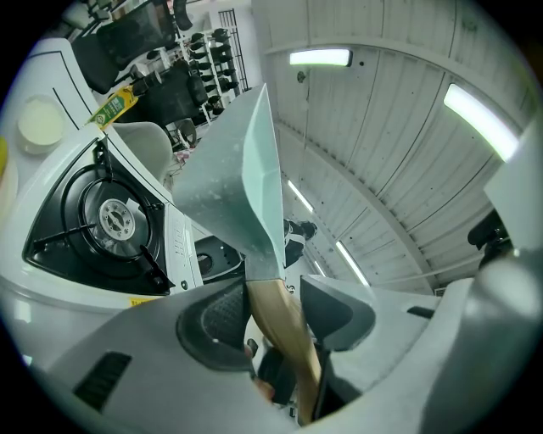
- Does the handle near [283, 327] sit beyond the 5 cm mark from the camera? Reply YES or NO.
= YES
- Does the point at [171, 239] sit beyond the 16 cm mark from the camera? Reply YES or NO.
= YES
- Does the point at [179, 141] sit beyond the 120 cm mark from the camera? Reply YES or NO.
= YES
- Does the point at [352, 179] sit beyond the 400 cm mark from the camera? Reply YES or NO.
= NO
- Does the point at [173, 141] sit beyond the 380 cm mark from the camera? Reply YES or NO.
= NO
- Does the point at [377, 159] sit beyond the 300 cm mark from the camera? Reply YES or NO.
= NO
